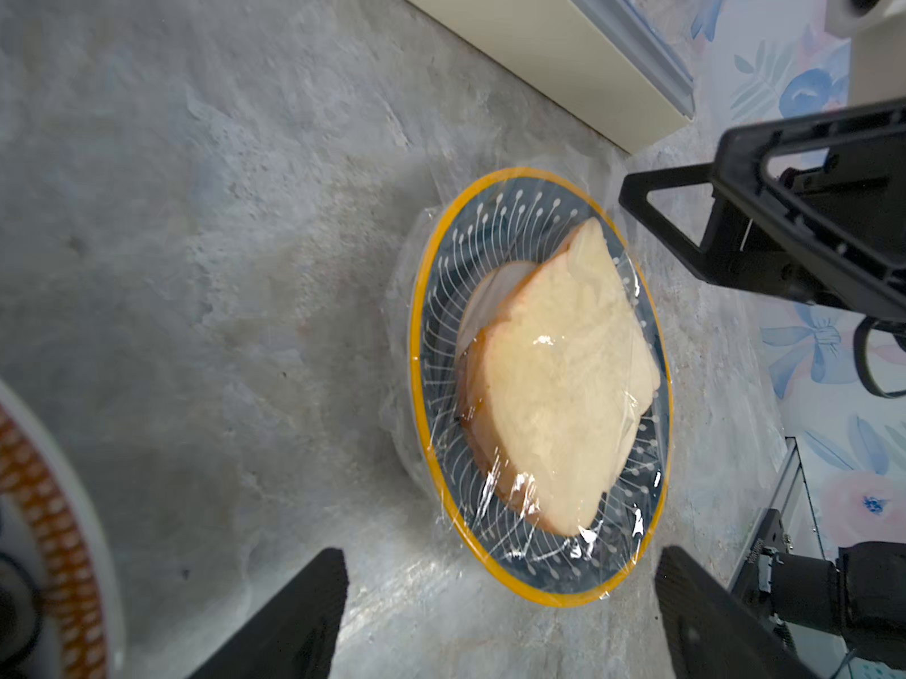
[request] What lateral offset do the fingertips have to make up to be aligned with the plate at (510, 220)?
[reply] Right by 0.3 cm.
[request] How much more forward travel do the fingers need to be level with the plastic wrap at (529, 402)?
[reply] Roughly 7.0 cm.
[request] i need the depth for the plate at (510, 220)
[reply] Roughly 19.2 cm.
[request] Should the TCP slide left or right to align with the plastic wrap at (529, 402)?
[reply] Right.
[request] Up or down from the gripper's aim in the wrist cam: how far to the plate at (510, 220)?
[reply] Up by 5.4 cm.
